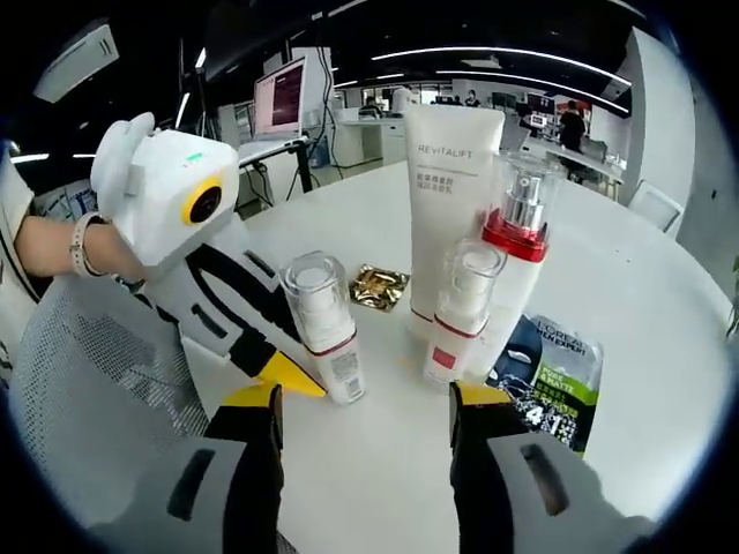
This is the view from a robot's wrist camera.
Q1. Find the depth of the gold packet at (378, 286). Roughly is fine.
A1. The gold packet at (378, 286) sits about 28 cm away.

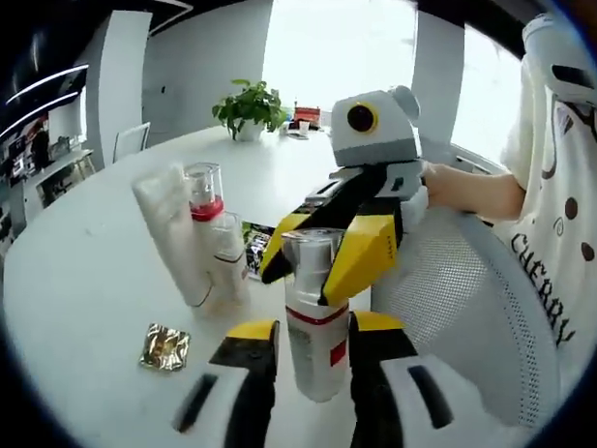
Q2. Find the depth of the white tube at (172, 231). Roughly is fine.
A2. The white tube at (172, 231) sits about 15 cm away.

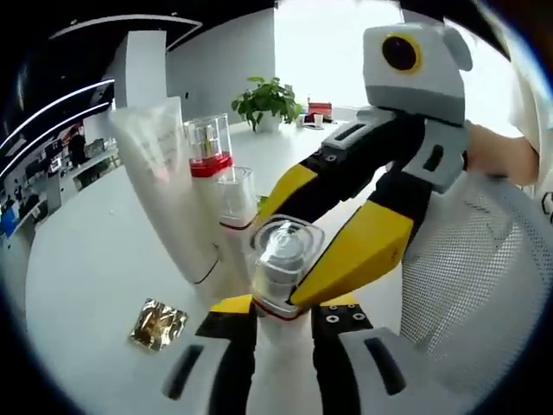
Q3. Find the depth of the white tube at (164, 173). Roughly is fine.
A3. The white tube at (164, 173) sits about 10 cm away.

